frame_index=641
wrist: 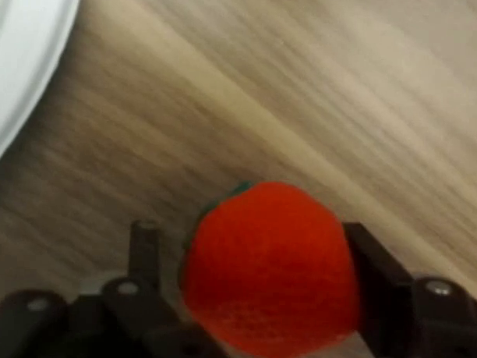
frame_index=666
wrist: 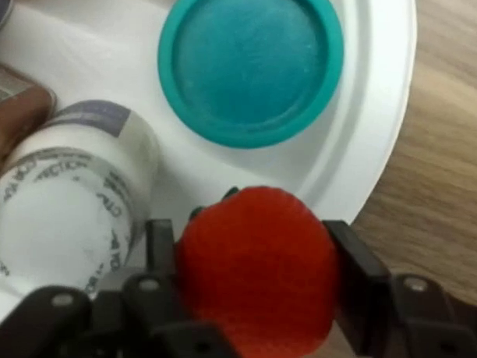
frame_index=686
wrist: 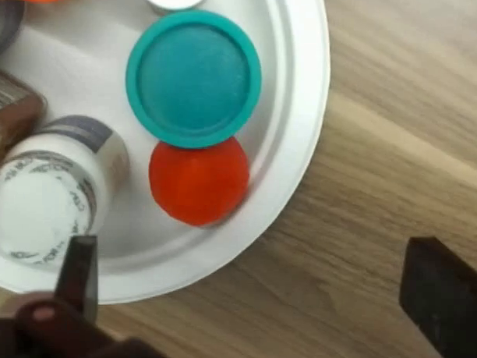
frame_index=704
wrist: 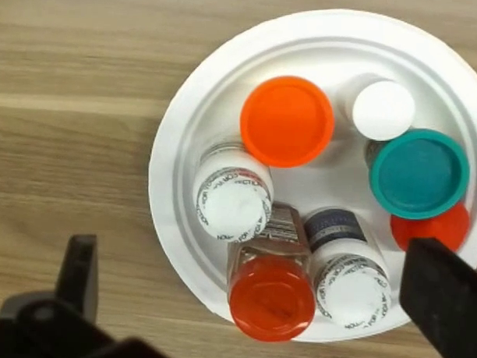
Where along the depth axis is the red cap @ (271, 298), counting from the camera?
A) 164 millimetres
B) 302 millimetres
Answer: B
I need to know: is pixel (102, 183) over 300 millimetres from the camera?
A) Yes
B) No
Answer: A
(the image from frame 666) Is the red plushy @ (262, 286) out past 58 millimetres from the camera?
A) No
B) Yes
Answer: B
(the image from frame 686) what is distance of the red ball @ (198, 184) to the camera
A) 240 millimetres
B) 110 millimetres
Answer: A
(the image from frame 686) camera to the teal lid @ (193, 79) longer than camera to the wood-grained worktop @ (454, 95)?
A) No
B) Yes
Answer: A
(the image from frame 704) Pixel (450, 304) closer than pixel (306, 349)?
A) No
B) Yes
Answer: B
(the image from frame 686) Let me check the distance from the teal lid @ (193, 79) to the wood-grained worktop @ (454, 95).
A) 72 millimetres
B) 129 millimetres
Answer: B
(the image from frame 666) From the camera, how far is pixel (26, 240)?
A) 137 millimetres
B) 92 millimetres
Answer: A
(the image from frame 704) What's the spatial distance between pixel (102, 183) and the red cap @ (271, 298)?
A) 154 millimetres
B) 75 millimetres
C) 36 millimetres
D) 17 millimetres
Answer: A
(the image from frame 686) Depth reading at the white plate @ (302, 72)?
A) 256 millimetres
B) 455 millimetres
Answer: A
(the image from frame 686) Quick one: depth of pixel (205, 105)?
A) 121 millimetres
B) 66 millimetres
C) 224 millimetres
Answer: C
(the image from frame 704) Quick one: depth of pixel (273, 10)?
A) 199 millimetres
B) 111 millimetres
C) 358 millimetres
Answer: C
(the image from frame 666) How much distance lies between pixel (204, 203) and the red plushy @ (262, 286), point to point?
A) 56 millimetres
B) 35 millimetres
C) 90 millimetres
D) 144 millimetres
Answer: C
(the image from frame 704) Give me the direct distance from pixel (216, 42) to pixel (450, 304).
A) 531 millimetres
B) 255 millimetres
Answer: B
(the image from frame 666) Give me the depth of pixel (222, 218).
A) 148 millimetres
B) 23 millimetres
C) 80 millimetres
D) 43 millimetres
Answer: A
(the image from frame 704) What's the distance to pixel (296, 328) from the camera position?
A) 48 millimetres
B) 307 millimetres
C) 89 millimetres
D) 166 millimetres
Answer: B
